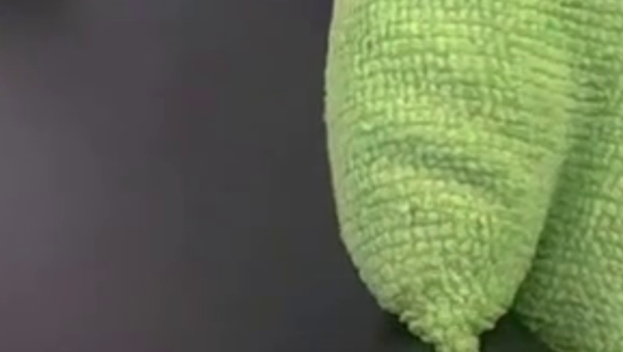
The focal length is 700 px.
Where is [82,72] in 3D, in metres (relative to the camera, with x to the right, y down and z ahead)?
(-0.055, -0.025, 0.177)

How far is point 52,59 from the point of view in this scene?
18.2 cm

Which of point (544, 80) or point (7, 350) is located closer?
point (544, 80)

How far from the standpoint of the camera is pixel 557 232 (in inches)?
3.60

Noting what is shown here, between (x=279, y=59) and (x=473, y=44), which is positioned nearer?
(x=473, y=44)

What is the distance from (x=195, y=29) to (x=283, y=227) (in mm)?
54

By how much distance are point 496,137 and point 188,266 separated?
84 mm

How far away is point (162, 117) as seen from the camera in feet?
0.540

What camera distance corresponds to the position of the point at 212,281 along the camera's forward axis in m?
0.149

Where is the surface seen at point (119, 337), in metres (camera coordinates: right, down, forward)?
(-0.041, 0.035, 0.154)

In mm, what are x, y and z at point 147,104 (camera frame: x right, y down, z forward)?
(-37, -16, 167)

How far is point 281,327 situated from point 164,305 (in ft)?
0.091

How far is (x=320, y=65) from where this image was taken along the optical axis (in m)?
0.153

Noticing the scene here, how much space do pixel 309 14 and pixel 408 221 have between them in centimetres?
8.2

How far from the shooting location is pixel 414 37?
0.090m

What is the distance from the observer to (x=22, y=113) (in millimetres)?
181

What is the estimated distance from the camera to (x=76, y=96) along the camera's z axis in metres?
0.176

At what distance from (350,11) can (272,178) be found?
59 mm

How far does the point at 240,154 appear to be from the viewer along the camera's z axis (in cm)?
15.4

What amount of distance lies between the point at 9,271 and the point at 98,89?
0.154 feet
